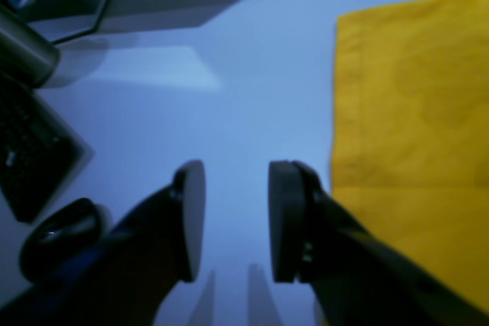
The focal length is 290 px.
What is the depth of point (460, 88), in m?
0.203
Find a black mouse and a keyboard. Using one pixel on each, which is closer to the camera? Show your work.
Black mouse: pixel (67, 233), depth ~ 31.3 cm
Keyboard: pixel (27, 148), depth ~ 39.0 cm
Compare the depths: 31.3 < 39.0
Closer: black mouse
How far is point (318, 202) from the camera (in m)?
0.096
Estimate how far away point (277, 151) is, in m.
0.259
